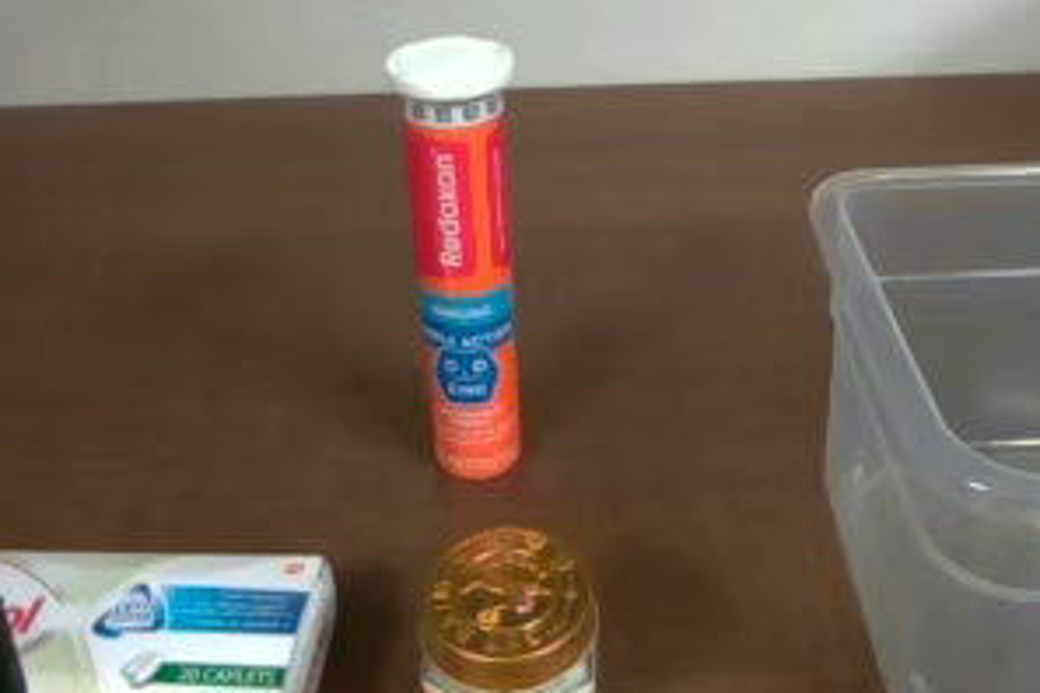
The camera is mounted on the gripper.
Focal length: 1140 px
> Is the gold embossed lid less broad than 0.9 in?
nope
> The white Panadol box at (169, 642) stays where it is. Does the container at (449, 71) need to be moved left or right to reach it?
left
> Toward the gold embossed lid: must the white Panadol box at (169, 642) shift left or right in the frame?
right
